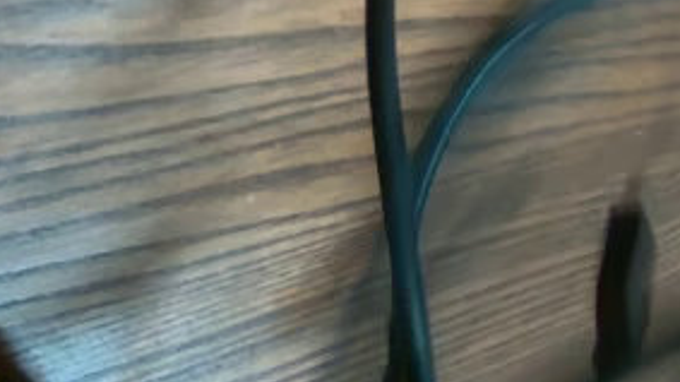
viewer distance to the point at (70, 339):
6.4 in
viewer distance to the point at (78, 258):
6.2 in
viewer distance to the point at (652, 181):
9.6 in
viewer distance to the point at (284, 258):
7.2 in
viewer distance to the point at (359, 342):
8.0 in
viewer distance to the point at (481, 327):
8.9 in
